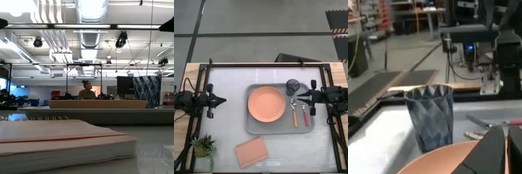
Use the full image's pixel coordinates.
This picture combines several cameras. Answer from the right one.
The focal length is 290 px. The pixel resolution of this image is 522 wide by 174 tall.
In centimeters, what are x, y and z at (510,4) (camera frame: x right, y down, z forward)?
(13.6, -14.7, 50.3)

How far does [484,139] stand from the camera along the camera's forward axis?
89 mm

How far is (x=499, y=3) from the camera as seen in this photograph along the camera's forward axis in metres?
0.520

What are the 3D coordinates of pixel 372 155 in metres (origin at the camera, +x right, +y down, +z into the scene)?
(-0.126, 0.142, 0.622)

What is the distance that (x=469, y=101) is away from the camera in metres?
0.837

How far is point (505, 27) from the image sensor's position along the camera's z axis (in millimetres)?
505

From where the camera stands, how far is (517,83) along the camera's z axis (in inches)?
31.03

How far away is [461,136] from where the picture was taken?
65.2 centimetres

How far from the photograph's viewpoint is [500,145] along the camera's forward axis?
0.275 ft

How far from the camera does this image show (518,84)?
2.594 ft
